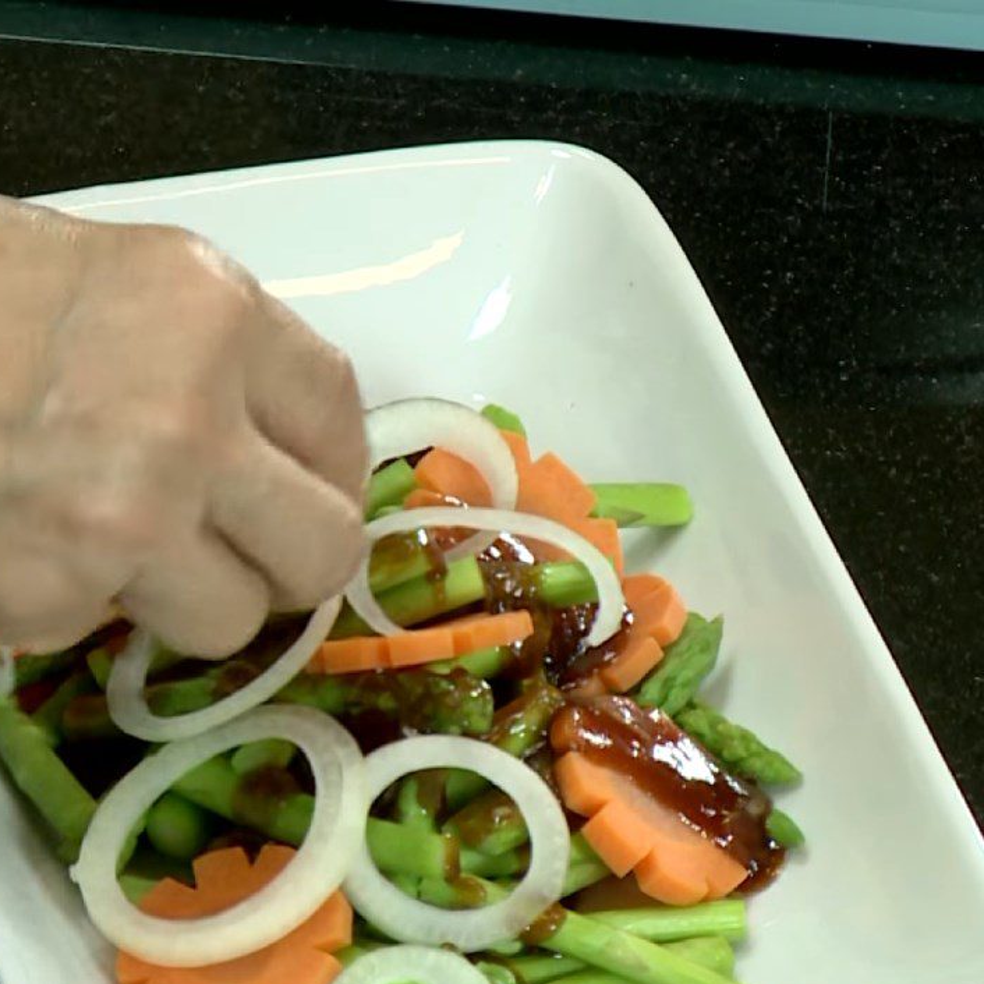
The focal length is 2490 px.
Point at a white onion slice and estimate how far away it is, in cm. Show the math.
Position in the image: (272, 898)
Opposite edges: (96, 926), (361, 764)
Span in pixels = √((361 - 96)² + (926 - 764)²) = 311 px
Physical span ≈ 6.0 cm
Distance = focal length · physical span / span in pixels = 2490 · 6.0 / 311 = 48.0 cm
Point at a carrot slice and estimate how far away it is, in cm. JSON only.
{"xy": [241, 979], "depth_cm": 47.9}
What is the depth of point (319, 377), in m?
0.434
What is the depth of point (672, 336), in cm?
59.2
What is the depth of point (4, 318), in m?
0.395
